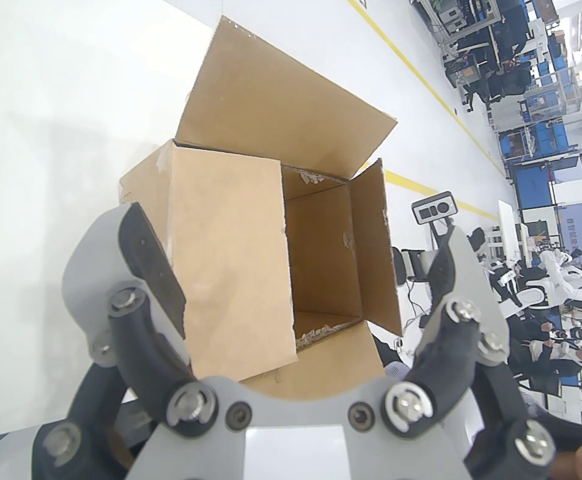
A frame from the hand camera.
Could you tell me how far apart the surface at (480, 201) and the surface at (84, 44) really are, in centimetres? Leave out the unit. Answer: 574.7
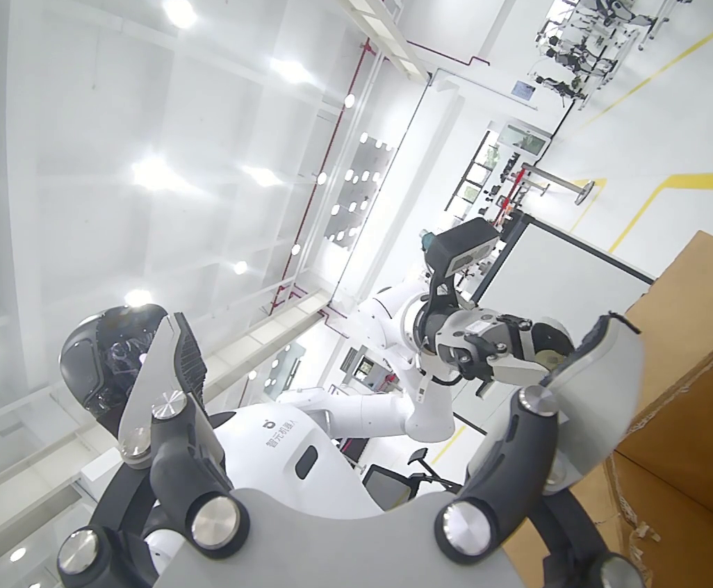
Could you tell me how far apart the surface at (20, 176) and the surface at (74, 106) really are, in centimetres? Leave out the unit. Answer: 63.2
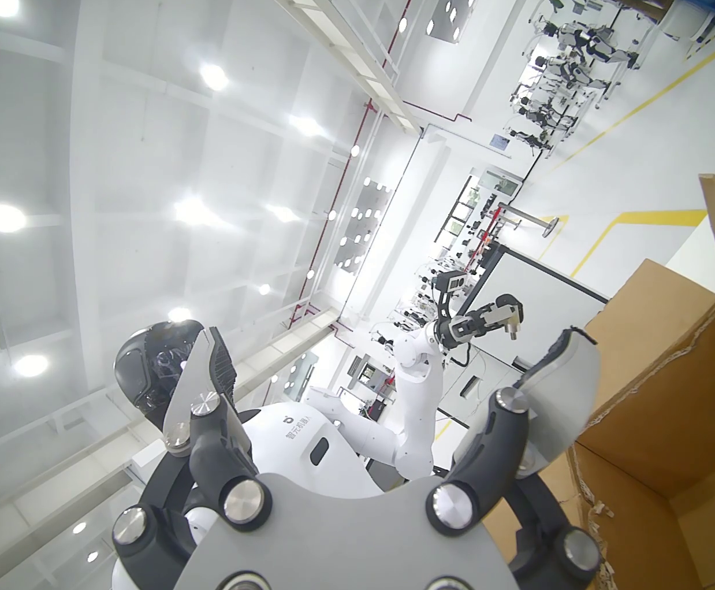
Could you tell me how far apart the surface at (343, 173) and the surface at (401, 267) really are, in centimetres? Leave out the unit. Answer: 225.3
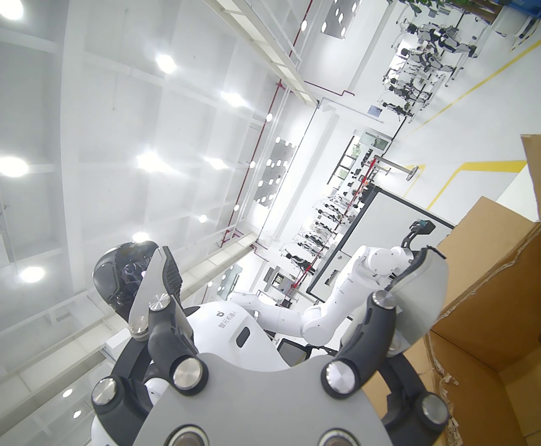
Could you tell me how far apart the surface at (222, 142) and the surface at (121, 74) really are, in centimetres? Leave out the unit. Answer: 200.5
